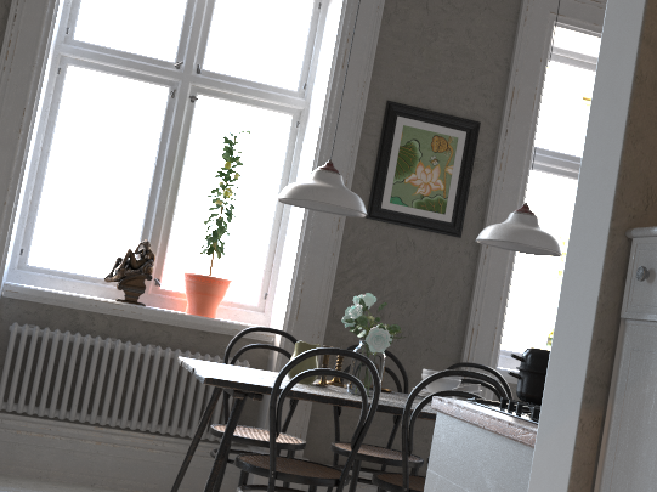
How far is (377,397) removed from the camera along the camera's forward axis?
153 inches

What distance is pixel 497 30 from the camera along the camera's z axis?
5657mm

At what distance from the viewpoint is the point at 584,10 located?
5.75 m

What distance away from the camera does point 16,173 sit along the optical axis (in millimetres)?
5055

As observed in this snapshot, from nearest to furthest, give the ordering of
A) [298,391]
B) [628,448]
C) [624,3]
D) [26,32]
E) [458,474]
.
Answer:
[628,448] < [624,3] < [458,474] < [298,391] < [26,32]

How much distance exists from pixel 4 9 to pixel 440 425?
325 centimetres

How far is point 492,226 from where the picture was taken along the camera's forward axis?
4598mm

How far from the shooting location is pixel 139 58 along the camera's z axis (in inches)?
221

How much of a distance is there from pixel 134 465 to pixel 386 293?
1.52 m

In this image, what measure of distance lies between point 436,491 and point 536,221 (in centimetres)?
202

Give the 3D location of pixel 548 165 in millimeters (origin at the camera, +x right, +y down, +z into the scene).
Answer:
(1261, -460, 6121)

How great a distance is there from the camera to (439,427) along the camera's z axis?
2921mm

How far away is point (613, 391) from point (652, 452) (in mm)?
188

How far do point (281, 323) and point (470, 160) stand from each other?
130cm

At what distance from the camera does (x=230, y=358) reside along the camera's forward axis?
217 inches

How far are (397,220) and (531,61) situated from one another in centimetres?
113

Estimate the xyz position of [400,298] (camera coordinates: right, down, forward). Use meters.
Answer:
(0.37, 0.27, 5.50)

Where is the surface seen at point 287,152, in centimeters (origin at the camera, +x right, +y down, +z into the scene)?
(-22, -50, 578)

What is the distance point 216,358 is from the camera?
17.7ft

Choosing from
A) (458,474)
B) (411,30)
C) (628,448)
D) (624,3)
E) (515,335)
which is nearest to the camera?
(628,448)

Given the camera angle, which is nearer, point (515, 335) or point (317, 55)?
point (317, 55)

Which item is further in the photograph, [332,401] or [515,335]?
[515,335]

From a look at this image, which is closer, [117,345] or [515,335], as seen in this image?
[117,345]
